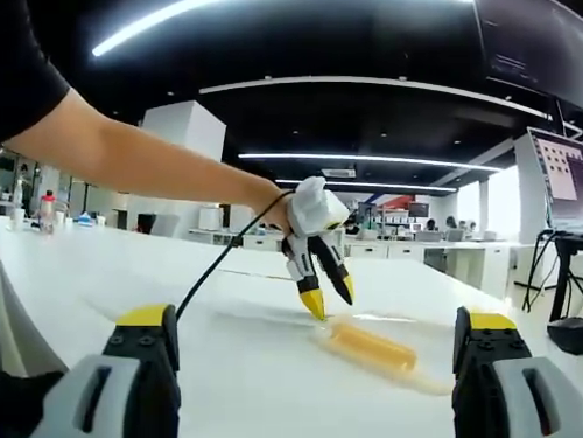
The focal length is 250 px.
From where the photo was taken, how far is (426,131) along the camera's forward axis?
3.705 meters

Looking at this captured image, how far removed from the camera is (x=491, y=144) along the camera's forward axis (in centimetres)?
362.0

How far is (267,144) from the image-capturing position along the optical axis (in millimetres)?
4958

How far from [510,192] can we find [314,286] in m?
6.537

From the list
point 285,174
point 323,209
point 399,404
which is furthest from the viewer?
point 285,174

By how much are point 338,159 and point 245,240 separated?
3.381m

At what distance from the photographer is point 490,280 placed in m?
2.082

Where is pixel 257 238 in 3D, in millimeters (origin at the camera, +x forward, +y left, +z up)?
(2716, 382, -221)

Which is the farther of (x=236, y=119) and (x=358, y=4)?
(x=236, y=119)

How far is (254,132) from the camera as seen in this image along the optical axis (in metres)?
4.474

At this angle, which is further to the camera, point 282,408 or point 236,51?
point 236,51

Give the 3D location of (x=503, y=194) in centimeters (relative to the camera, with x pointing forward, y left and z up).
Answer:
(447.9, -529.4, 53.5)

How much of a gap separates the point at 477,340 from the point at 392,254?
8.280ft

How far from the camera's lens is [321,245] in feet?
1.286

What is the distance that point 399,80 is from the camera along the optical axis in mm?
2340

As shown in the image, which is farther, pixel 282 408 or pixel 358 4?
pixel 358 4

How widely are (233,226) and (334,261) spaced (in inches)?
102.28

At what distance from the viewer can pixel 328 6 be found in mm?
1611

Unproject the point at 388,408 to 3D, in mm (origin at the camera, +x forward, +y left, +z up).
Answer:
(143, -73, -155)

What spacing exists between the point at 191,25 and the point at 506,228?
280.86 inches

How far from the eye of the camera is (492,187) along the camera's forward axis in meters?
4.911

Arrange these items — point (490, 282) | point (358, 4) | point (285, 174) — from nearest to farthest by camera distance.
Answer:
1. point (358, 4)
2. point (490, 282)
3. point (285, 174)

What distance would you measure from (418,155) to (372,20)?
3730mm
